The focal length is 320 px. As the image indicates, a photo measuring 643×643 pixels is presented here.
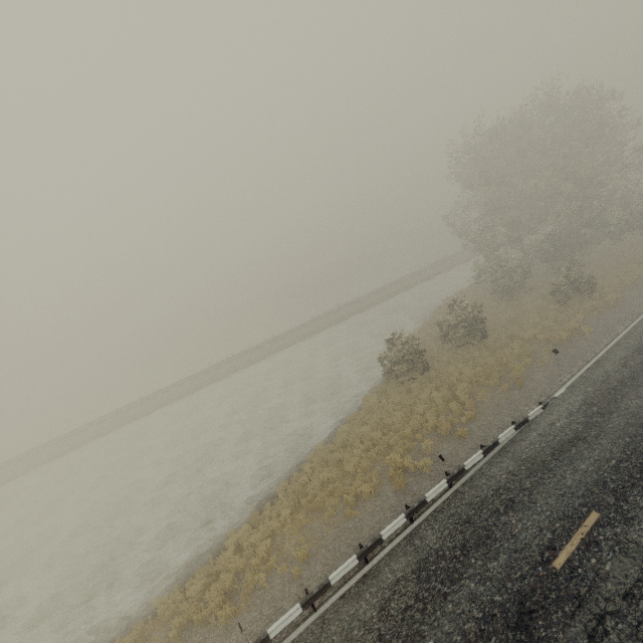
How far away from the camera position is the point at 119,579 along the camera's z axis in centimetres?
1409

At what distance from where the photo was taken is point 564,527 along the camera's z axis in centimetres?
916

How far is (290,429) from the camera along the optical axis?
21000 mm

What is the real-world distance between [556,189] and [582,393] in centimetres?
2015

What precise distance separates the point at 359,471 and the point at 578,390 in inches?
410

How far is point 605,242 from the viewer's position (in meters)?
33.8

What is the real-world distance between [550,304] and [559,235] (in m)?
6.65

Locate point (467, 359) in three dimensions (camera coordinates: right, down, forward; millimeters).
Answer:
(9442, 2433, 20766)

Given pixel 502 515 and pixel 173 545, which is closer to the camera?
pixel 502 515

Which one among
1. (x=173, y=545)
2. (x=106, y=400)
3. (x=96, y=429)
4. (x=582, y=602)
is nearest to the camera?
(x=582, y=602)

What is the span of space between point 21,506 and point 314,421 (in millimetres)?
24020

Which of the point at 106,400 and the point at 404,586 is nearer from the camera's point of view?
the point at 404,586

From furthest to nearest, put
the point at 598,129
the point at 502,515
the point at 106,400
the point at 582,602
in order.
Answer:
the point at 106,400
the point at 598,129
the point at 502,515
the point at 582,602

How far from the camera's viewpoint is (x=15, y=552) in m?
19.1

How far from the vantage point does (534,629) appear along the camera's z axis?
24.2ft

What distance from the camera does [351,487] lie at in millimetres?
13375

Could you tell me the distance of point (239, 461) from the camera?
64.2 ft

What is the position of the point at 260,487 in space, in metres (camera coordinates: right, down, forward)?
(-3.09, 8.45, 16.34)

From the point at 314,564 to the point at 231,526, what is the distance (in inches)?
203

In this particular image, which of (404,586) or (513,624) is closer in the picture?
(513,624)

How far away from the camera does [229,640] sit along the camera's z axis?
31.7 feet

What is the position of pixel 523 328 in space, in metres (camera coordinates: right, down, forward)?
(13.46, 0.43, 21.38)
